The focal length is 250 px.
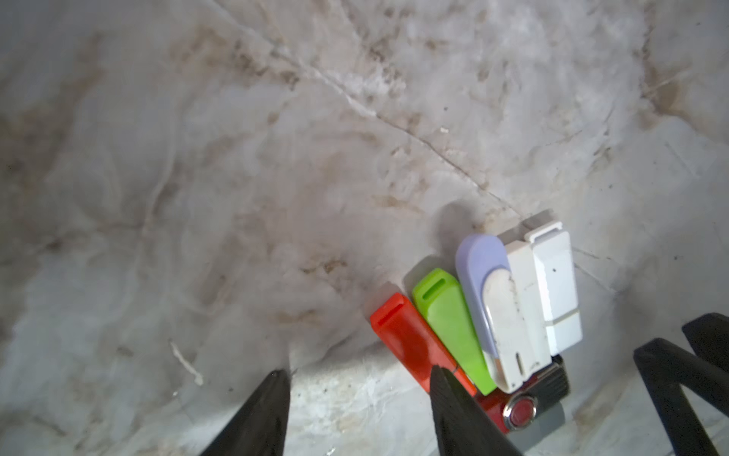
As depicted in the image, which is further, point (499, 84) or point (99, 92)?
point (499, 84)

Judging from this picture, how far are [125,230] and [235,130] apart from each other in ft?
0.131

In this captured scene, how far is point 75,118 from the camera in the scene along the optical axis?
0.064 meters

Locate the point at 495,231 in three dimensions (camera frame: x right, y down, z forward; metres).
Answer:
(0.051, -0.001, 0.097)

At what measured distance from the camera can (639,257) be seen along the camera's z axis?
11.6 centimetres

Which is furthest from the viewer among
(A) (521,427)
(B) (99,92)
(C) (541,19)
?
(A) (521,427)

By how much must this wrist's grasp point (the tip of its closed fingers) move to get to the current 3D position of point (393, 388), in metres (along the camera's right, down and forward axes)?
(0.013, 0.007, 0.005)

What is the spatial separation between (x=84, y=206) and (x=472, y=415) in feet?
0.380

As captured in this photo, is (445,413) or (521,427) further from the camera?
(521,427)

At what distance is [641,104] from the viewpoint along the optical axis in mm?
100

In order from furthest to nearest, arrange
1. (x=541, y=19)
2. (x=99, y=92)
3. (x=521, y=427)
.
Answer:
(x=521, y=427) > (x=541, y=19) > (x=99, y=92)

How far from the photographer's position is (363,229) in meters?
0.085

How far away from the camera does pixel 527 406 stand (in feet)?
0.347

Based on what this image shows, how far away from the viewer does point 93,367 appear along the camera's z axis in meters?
0.076

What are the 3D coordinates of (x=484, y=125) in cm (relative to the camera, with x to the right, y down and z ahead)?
(4.2, -3.5, 8.7)

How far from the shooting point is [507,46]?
0.275ft

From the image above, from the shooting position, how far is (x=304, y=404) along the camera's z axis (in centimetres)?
9.3

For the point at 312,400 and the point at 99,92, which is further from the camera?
the point at 312,400

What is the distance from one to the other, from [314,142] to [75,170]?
2.43 inches

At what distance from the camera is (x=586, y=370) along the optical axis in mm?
123

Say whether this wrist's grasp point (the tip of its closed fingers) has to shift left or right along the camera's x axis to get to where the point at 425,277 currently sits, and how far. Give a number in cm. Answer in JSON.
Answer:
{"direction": "right", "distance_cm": 2.3}

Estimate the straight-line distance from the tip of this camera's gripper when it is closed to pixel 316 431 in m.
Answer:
0.026

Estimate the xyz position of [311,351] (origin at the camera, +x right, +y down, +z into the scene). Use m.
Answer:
(-0.017, 0.039, 0.090)

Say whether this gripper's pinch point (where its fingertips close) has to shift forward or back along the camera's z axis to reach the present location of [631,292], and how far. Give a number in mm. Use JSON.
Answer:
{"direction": "forward", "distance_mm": 24}

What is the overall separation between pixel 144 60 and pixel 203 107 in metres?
0.016

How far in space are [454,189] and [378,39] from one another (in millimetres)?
50

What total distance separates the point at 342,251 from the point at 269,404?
0.048 meters
